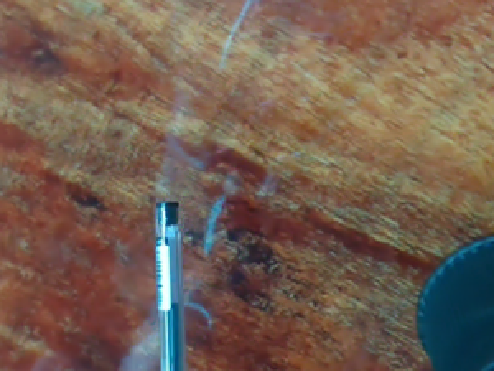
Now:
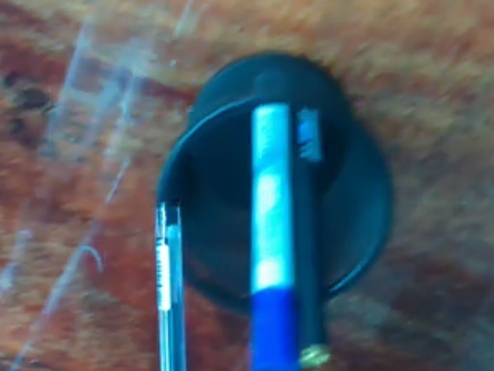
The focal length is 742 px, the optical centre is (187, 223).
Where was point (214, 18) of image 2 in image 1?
[469, 192]
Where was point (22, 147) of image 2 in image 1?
[237, 298]
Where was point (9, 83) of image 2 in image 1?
[234, 236]
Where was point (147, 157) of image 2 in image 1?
[370, 320]
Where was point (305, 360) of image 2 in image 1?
out of view
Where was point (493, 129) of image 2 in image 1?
out of view
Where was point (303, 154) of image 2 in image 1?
out of view
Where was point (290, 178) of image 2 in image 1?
out of view
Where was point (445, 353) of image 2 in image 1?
out of view
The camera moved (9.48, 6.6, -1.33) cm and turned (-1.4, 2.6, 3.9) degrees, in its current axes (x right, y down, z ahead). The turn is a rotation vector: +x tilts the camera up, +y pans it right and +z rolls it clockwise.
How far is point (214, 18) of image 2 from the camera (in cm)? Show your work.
Same point in image 1: (469, 192)
Lens distortion: small
Corrected for the turn = (469, 192) rotated by (1.4, -2.6, -3.9) degrees = (428, 157)
Parallax in x = 428 - 214 = 214 px
Pixels from centre = 428 - 187 = 241 px
Depth = (focal length · move right - pixels from centre · move ahead) / parallax = (742 · 9.48 - 241 · (-1.33)) / 214 = (7034.16 - (-320.53)) / 214 = 7354.69 / 214 = 34.4 cm
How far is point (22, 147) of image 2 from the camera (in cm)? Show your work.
Same point in image 1: (237, 298)
Lens distortion: small
Corrected for the turn = (237, 298) rotated by (1.4, -2.6, -3.9) degrees = (208, 277)
Parallax in x = 208 - 22 = 186 px
Pixels from centre = 208 - 187 = 21 px
Depth = (focal length · move right - pixels from centre · move ahead) / parallax = (742 · 9.48 - 21 · (-1.33)) / 186 = (7034.16 - (-27.93)) / 186 = 7062.09 / 186 = 38.0 cm
